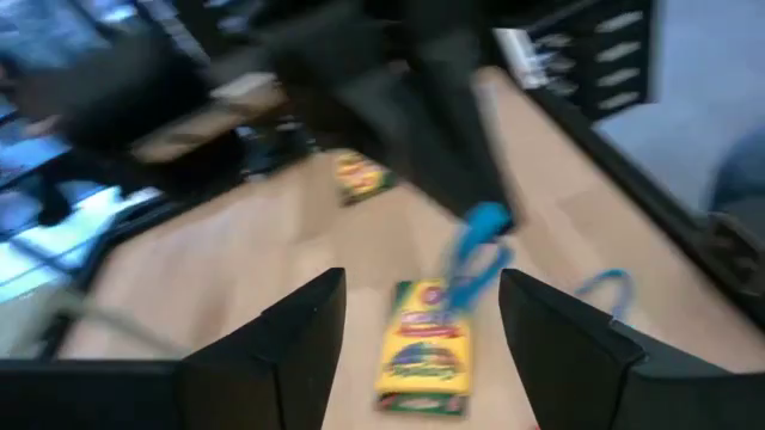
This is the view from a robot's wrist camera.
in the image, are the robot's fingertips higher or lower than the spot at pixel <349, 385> The robot's fingertips are higher in the image.
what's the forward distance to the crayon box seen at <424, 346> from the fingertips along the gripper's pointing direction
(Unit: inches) That'd be 6.2 in.
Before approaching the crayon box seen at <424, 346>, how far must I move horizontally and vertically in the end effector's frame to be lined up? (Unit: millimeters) The in-plane displacement from the gripper axis to the crayon box seen at <424, 346> amounts to 20 mm to the right and 145 mm down.
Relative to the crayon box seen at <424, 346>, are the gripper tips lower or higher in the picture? The gripper tips are higher in the picture.
